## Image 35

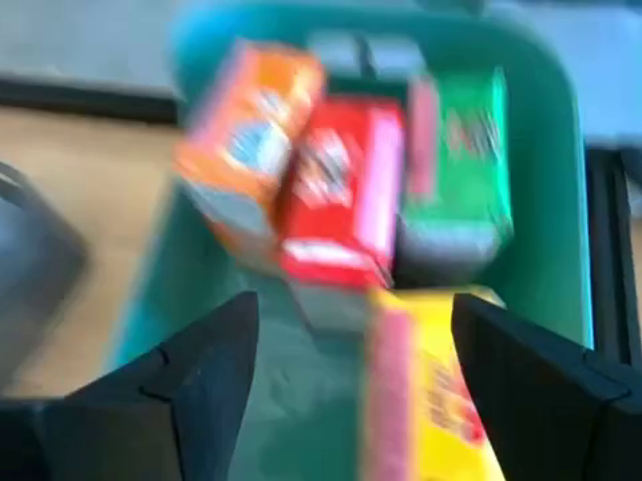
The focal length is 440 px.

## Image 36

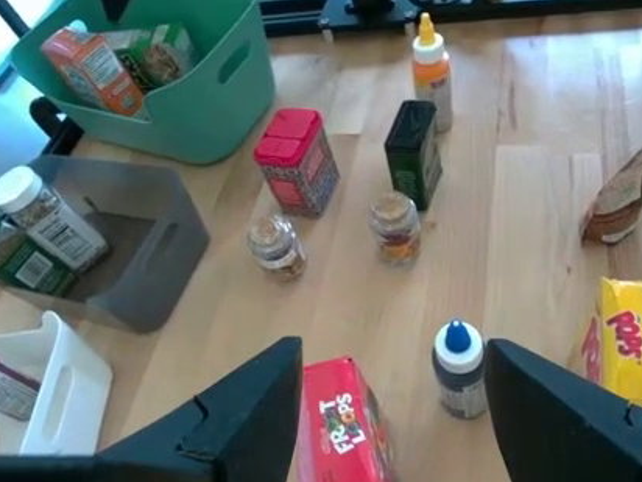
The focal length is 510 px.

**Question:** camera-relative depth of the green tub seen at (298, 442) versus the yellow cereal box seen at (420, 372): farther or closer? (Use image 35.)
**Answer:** Farther

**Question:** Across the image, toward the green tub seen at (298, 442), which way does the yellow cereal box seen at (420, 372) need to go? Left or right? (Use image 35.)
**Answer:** Left

